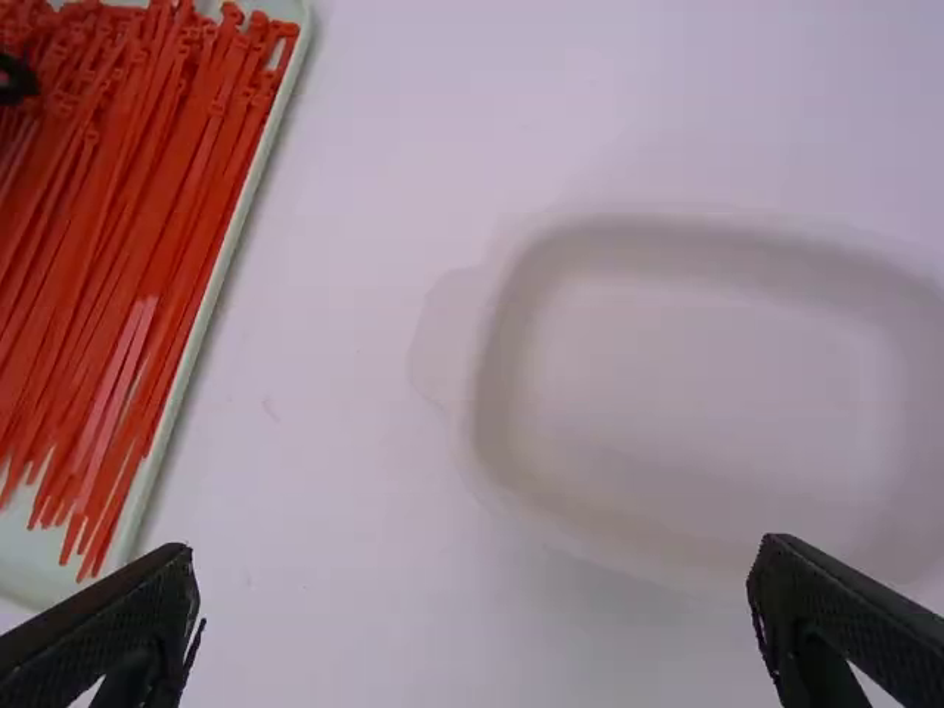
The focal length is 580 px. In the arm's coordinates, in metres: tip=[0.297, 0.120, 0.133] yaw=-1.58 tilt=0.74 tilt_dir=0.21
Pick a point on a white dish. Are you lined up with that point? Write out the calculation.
White dish: at (692, 384)
Going straight down, the gripper lands at: (546, 543)
Offset right in the picture ≈ 0.064 m
Offset up in the picture ≈ 0.067 m
Picture right, in the arm's axes = (cos(yaw), sin(yaw)) = (cos(-1.58), sin(-1.58)) = (-0.009, -1.000)
Picture up, in the arm's axes = (-sin(yaw), cos(yaw)) = (1.000, -0.009)
Move = offset right × picture right + offset up × picture up = 0.064 × (-0.009, -1.000) + 0.067 × (1.000, -0.009) = (0.066, -0.065) m
New position = tip + move = (0.297, 0.120) + (0.066, -0.065) = (0.363, 0.055) m
Distance to move = √(0.066² + (-0.065)²) = 0.093 m
Lined up (within 0.02 m)? 0.093 ≥ 0.02, so no
